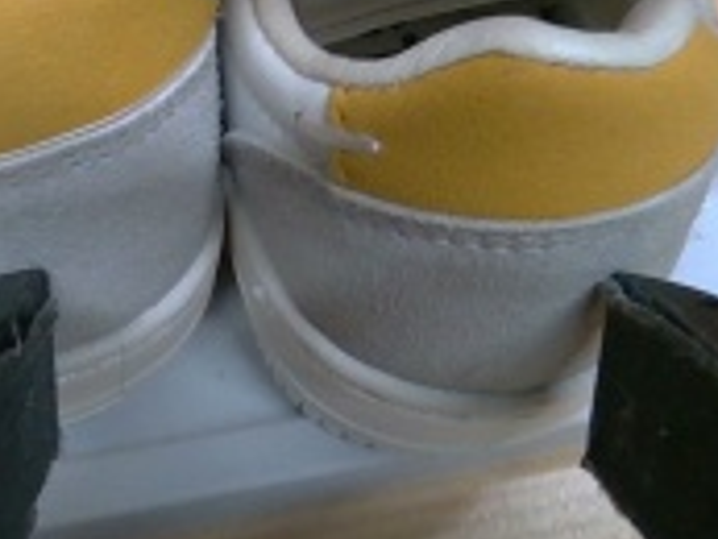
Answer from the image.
pixel x=101, y=458 z-depth:
0.125 m.
pixel x=255, y=72 distance to camera:
0.089 m.
deeper object, pixel x=603, y=43 vs pixel x=691, y=271:
Pixel x=691, y=271.
direct distance pixel x=60, y=313–pixel x=603, y=43:
0.060 m.
sensor-to-pixel x=595, y=196 distance:
0.103 m.
